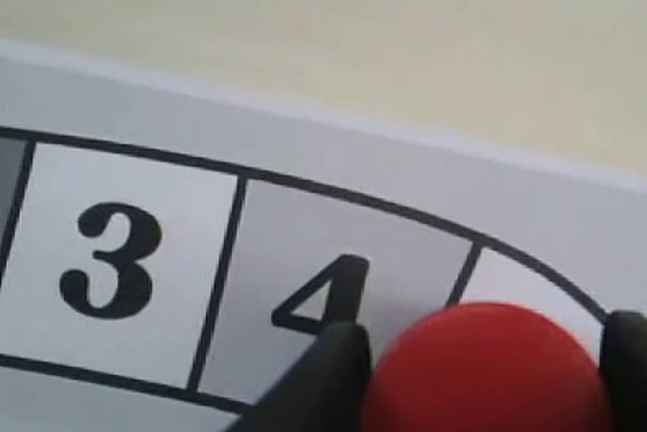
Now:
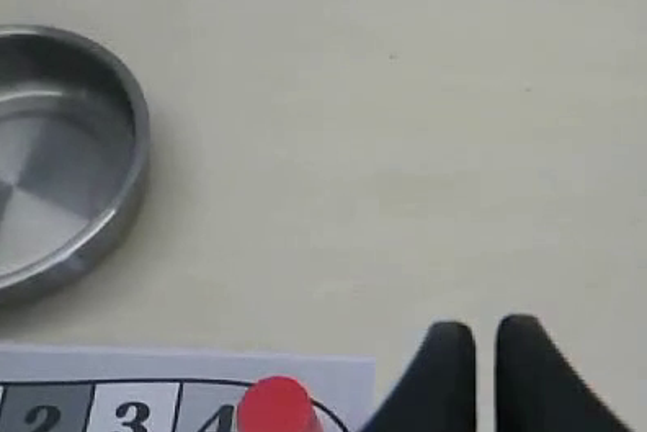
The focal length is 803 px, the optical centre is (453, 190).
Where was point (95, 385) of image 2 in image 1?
[35, 144]
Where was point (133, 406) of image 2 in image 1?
[121, 215]
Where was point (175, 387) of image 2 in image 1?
[228, 184]
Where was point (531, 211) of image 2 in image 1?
out of view
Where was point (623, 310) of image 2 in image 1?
out of view
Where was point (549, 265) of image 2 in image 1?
out of view
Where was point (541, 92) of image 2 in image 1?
out of view
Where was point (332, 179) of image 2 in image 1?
out of view
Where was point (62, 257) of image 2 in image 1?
out of view
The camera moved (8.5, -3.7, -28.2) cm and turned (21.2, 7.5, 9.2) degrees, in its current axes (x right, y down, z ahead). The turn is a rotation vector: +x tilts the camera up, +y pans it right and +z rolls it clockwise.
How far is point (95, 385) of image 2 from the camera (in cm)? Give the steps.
Match in image 1: (35, 144)
Lens distortion: small
Corrected for the turn = (35, 144) rotated by (-21.2, -7.5, -9.2) degrees = (-122, 549)
Shift in x = -122 - 95 = -217 px
Pixels from centre = -122 - 453 = -575 px
Depth = (focal length * move right - pixels from centre * move ahead) / shift = (803 * 8.5 - (-575) * (-28.2)) / (-217) = (6825.5 - 16215) / (-217) = -9389.5 / (-217) = 43.3 cm
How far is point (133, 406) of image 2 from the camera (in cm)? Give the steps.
Match in image 1: (121, 215)
Lens distortion: small
Corrected for the turn = (121, 215) rotated by (-21.2, -7.5, -9.2) degrees = (-17, 618)
Shift in y = 618 - 406 = 212 px
Pixels from centre = 618 - 190 = 428 px
Depth = (focal length * move down - pixels from centre * move ahead) / shift = (803 * (-3.7) - 428 * (-28.2)) / 212 = (-2971.1 - (-12069.6)) / 212 = 9098.5 / 212 = 42.9 cm
